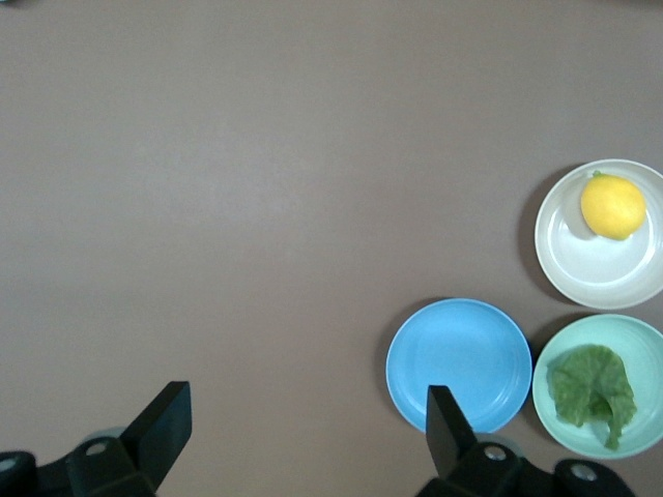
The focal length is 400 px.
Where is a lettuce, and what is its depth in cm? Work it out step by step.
Location: (592, 384)
Edge pixels: (576, 347), (610, 449)
Apparent size = sqrt((610 - 576)^2 + (449 - 347)^2) = 108 px
Physical size: about 15.0 cm
Distance from the camera = focal length * physical size / apparent size = 400 * 15.0 / 108 = 55.6 cm
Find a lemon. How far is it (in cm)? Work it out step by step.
Location: (612, 205)
Edge pixels: (599, 234), (626, 180)
Apparent size = sqrt((626 - 599)^2 + (234 - 180)^2) = 60 px
Physical size: about 7.3 cm
Distance from the camera = focal length * physical size / apparent size = 400 * 7.3 / 60 = 48.7 cm
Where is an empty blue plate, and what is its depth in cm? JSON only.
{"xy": [459, 363], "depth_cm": 56.5}
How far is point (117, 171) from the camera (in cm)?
57.7
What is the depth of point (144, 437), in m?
0.116
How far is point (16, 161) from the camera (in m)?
0.583
